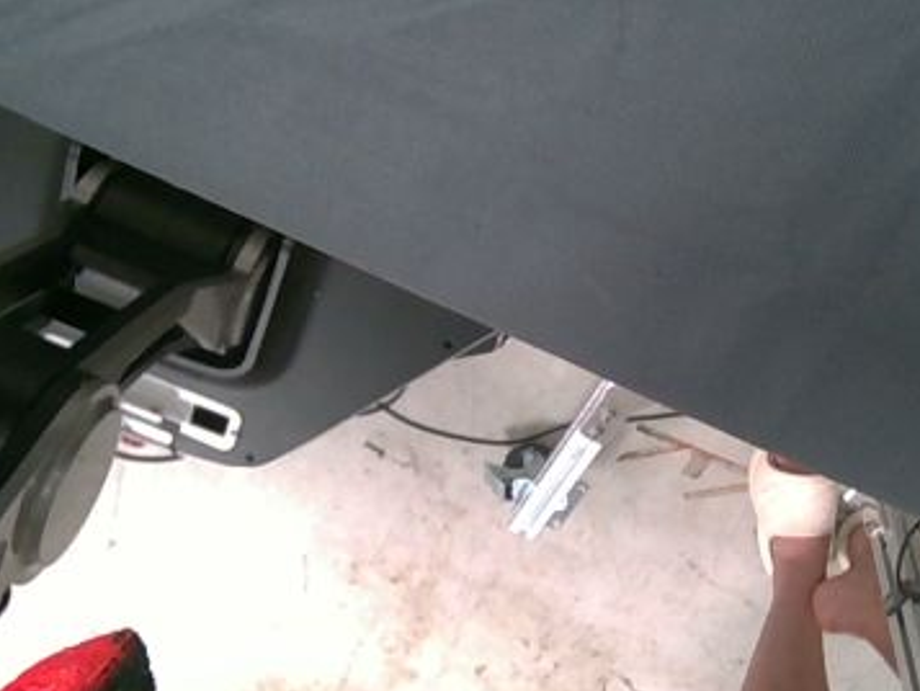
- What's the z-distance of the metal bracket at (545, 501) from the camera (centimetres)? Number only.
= 127.4
